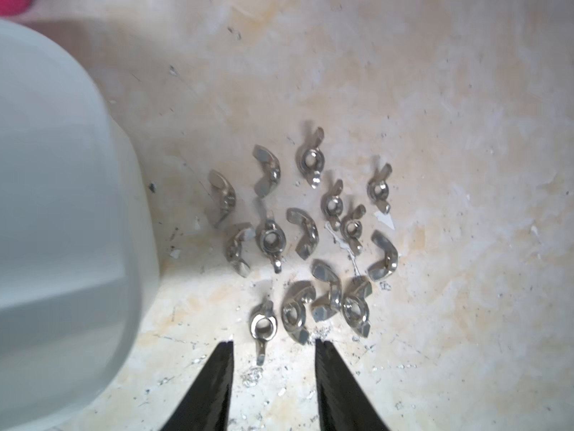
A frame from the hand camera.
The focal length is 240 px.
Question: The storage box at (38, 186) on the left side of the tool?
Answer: yes

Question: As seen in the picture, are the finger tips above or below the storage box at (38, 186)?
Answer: below

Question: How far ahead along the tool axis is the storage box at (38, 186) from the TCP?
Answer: 3.3 in

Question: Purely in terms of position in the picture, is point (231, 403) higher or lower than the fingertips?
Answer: lower

